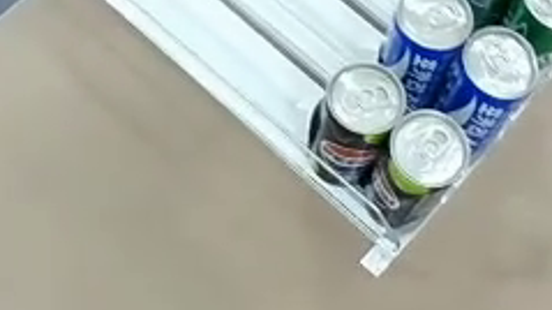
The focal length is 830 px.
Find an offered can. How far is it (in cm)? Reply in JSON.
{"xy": [433, 21], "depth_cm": 53.8}
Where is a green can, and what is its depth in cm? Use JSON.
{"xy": [550, 10], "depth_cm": 54.3}
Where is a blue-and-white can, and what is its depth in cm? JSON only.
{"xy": [495, 79], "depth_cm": 52.2}
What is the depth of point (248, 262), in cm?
61.7
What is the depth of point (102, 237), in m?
0.623
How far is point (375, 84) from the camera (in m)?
0.539
